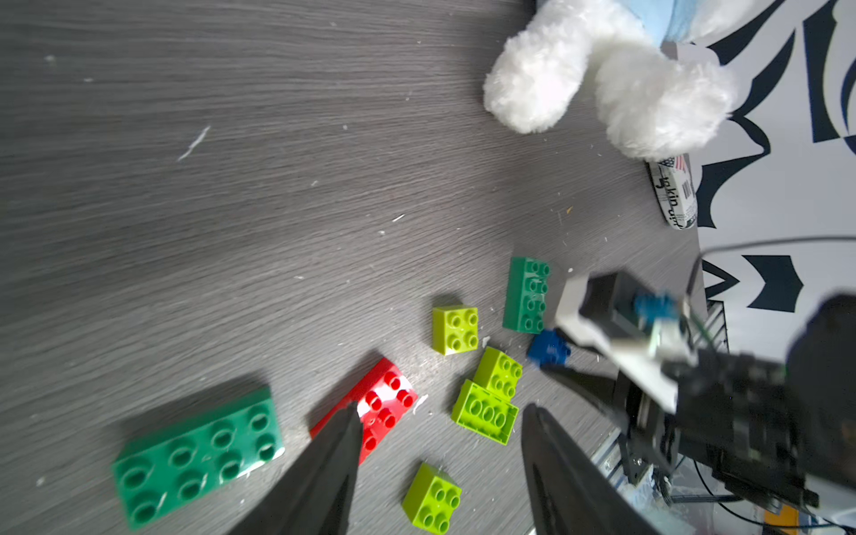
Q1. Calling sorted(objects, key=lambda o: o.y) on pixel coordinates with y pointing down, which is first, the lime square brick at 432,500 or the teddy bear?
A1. the teddy bear

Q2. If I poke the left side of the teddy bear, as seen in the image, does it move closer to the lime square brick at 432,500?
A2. no

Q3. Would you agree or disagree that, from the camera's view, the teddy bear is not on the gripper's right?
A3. disagree

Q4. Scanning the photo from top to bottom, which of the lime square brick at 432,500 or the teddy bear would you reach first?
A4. the teddy bear

